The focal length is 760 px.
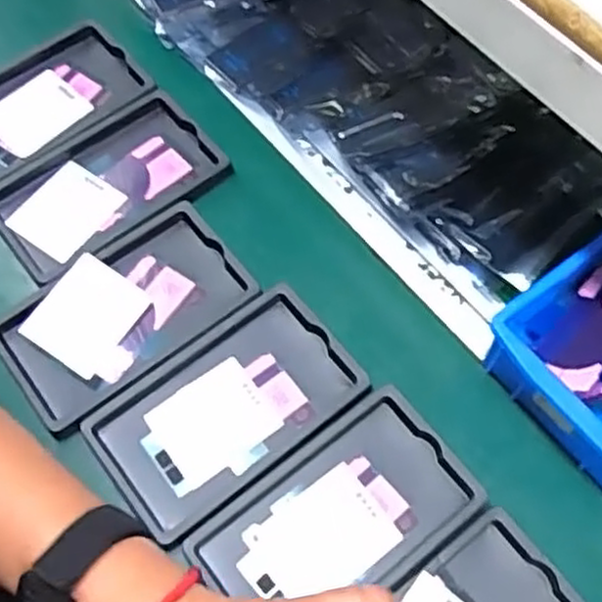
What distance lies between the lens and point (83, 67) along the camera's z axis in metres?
0.599

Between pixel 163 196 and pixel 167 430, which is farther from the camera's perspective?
pixel 163 196

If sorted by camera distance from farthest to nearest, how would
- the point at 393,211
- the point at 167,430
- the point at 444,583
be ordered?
the point at 393,211 > the point at 167,430 > the point at 444,583

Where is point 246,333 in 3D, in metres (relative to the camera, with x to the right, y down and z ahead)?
(-0.036, 0.021, 0.498)

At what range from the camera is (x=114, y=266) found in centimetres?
51.6

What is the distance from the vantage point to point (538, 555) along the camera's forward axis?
0.438 metres

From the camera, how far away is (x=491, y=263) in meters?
0.508

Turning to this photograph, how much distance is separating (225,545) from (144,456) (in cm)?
7.3

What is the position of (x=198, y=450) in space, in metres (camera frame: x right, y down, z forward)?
(-0.063, 0.092, 0.469)

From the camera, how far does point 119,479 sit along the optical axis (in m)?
0.457

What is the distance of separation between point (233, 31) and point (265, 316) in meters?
0.256

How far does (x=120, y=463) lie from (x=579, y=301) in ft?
1.005

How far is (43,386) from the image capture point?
480 millimetres

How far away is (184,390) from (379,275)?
156 millimetres

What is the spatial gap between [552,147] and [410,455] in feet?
0.727

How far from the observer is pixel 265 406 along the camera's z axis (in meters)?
0.482

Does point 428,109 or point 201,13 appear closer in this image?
point 428,109

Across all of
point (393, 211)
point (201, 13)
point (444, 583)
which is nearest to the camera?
point (444, 583)

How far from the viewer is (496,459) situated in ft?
1.528

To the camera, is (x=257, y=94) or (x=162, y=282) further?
(x=257, y=94)

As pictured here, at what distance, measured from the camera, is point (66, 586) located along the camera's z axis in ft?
1.120

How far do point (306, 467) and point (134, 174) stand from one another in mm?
249

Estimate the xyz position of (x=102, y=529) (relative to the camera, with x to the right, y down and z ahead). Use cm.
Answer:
(-9.4, 10.8, 36.4)
